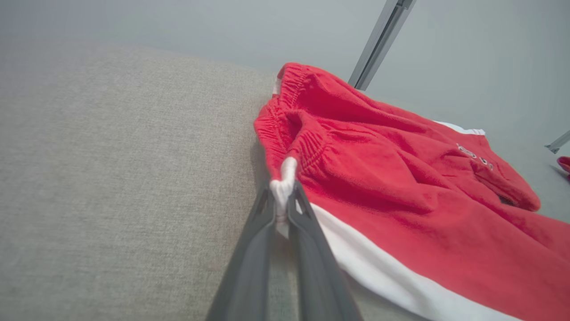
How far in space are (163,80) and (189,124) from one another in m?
0.084

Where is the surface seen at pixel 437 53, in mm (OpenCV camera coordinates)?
(430, -334, 603)

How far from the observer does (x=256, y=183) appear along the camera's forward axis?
0.518ft

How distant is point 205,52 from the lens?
543 mm

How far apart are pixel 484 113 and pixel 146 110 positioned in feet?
3.390

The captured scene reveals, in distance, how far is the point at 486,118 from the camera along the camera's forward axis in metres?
0.779

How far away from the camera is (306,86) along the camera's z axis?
7.32 inches

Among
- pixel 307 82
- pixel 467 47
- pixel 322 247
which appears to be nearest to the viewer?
pixel 322 247

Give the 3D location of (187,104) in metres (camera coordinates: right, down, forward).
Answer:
(-0.090, -0.062, 0.203)

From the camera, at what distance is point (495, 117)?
30.71 inches

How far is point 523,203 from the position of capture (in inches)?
8.12

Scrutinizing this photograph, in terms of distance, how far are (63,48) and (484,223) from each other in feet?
1.450

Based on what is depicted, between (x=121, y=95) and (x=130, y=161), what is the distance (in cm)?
8.7

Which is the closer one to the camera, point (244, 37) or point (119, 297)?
point (119, 297)

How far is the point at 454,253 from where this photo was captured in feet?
0.469

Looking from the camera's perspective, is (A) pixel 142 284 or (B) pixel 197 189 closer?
(A) pixel 142 284

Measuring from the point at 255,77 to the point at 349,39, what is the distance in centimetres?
40.6

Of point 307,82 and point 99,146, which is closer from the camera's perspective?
point 99,146

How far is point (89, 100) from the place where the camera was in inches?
7.00

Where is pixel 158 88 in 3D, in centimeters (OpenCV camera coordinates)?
(-12.4, -8.2, 21.2)

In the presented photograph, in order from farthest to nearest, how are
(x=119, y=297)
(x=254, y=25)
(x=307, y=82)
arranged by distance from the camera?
(x=254, y=25)
(x=307, y=82)
(x=119, y=297)

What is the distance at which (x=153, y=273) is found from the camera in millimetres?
108

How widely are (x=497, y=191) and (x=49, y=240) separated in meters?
0.349
